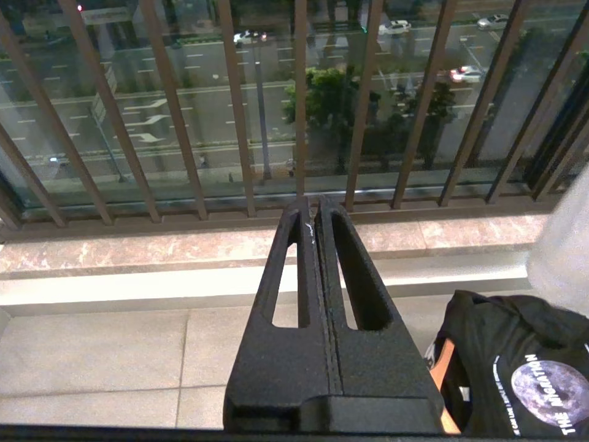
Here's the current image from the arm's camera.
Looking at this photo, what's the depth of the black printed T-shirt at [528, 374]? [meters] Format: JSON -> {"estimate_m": 0.788}
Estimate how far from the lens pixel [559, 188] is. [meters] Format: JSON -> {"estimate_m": 1.070}
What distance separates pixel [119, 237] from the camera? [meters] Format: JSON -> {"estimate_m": 1.030}
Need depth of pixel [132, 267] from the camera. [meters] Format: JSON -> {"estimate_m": 0.998}
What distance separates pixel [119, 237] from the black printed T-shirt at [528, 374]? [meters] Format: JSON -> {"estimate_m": 0.981}
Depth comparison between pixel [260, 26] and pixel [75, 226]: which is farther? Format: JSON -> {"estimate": "pixel [75, 226]"}
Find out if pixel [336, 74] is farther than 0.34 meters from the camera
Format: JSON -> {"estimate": true}
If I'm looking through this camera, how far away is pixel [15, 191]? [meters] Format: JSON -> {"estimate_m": 0.977}
